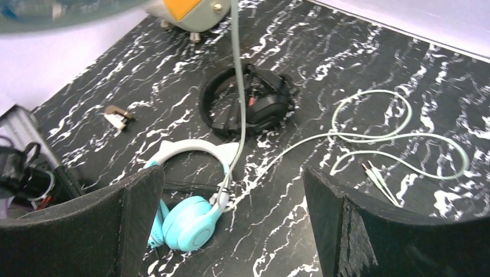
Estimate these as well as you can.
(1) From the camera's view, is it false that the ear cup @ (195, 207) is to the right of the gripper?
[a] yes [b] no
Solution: [a]
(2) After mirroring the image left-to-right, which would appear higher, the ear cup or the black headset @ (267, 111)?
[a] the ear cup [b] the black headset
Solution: [b]
